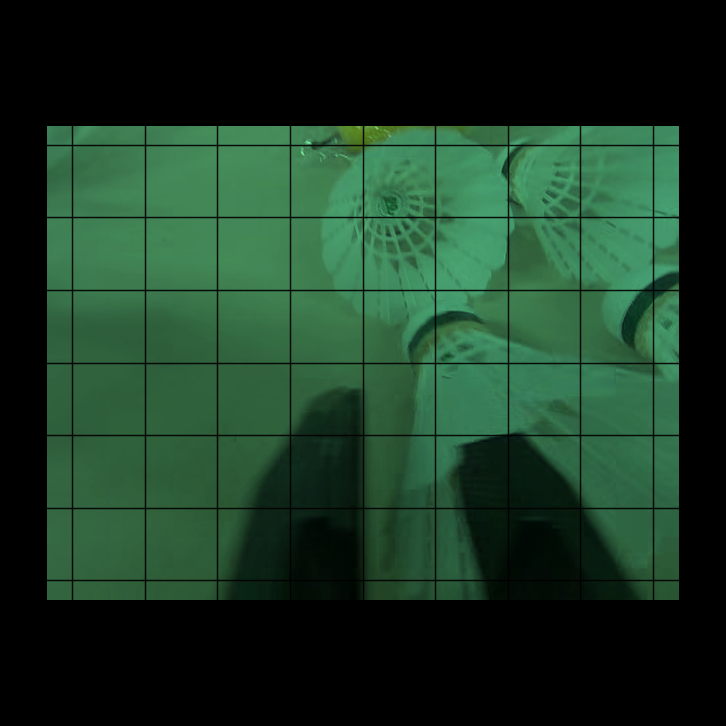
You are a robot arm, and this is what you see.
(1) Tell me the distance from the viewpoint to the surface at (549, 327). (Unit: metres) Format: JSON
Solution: {"value_m": 0.137}
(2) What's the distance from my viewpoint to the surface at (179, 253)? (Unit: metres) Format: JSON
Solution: {"value_m": 0.204}
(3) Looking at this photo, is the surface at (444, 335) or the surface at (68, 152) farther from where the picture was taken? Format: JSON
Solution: {"value": "surface at (68, 152)"}
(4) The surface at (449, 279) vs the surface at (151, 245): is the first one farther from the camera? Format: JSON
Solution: {"value": false}
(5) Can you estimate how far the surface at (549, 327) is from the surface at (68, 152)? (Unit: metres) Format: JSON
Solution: {"value_m": 0.412}
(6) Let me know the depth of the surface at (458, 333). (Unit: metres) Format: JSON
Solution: {"value_m": 0.115}
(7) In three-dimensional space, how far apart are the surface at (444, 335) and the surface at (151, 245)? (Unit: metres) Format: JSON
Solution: {"value_m": 0.184}
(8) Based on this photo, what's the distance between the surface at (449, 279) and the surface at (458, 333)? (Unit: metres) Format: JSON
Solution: {"value_m": 0.040}
